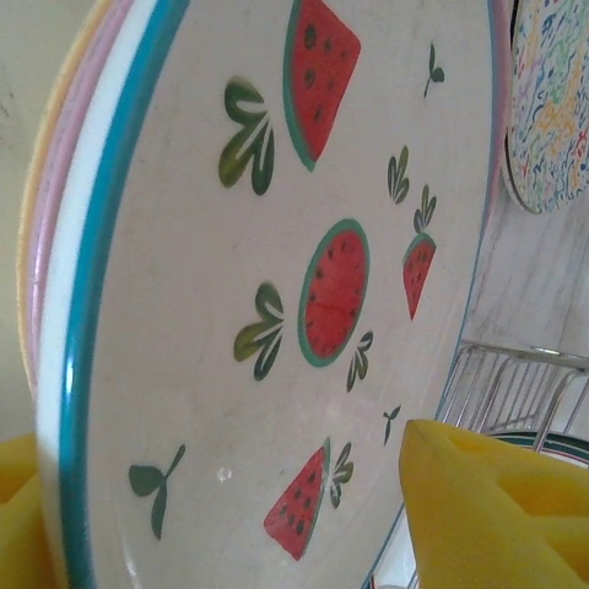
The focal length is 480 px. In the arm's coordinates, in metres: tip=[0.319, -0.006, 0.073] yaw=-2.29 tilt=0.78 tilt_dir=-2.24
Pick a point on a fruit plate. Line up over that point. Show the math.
Fruit plate: pixel (257, 303)
Where the gripper would land: (216, 403)
Error right in the image ≈ 0.016 m
Error up in the image ≈ 0.017 m
Image right, in the arm's axes = (cos(yaw), sin(yaw)) = (cos(-2.29), sin(-2.29)) = (-0.659, -0.752)
Image up, in the arm's axes = (-sin(yaw), cos(yaw)) = (0.752, -0.659)
Move = error right × image right + error up × image up = 0.016 × (-0.659, -0.752) + 0.017 × (0.752, -0.659) = (0.002, -0.023) m
Goal = tip + move = (0.319, -0.006) + (0.002, -0.023) = (0.321, -0.029) m
Distance to move = √(0.002² + (-0.023)²) = 0.023 m
Lined up to begin with (within 0.02 m)? 0.023 ≥ 0.02, so no
